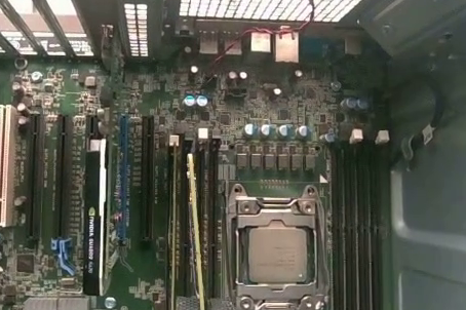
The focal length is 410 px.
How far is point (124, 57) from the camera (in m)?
0.30
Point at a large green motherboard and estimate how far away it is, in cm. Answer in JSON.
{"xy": [258, 124], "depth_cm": 31.0}
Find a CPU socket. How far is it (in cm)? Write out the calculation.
Location: (276, 234)
Opposite edges: (228, 254), (325, 254)
Size in pixels = 325 - 228 = 97 px
Physical size ≈ 7.3 cm
Distance from the camera = focal length · physical size / size in pixels = 410 · 7.3 / 97 = 30.9 cm
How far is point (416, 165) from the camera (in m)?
0.29
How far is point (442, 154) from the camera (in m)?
0.26
